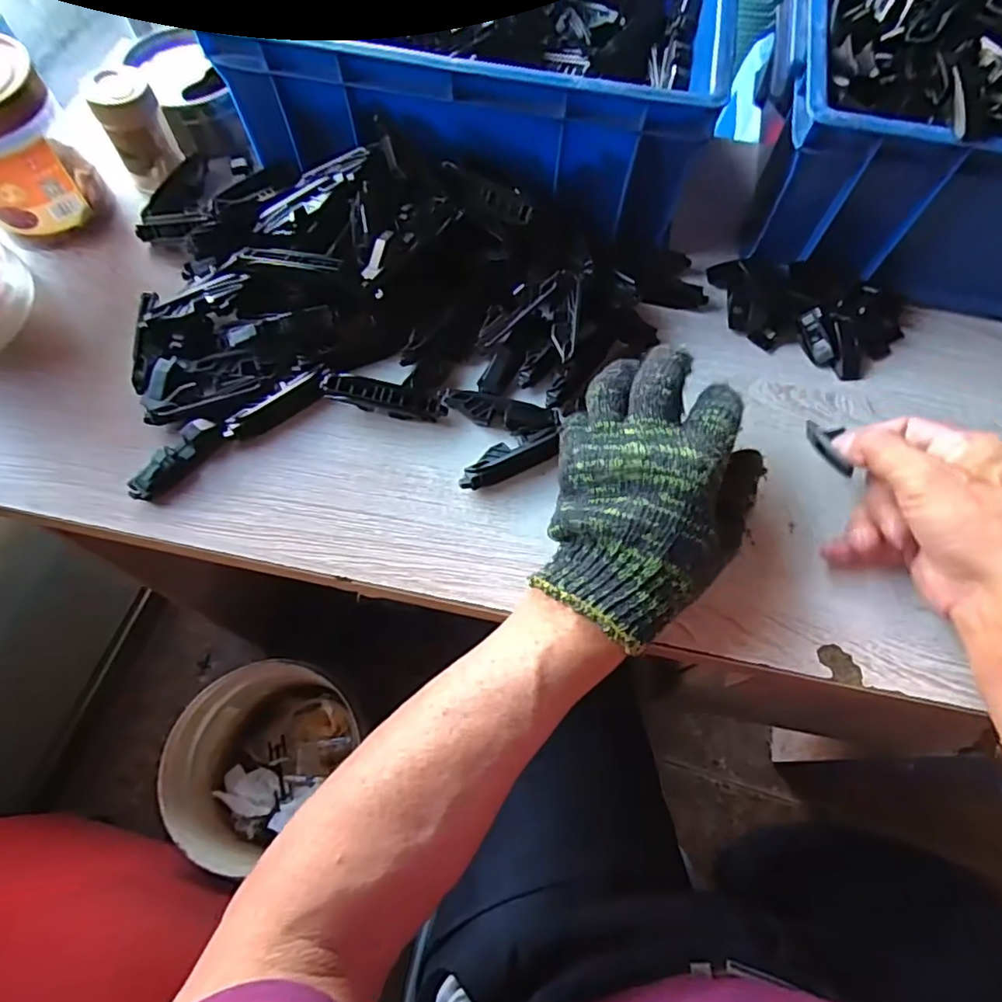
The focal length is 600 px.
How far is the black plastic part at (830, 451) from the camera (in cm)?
37.1
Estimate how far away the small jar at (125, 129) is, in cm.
46.0
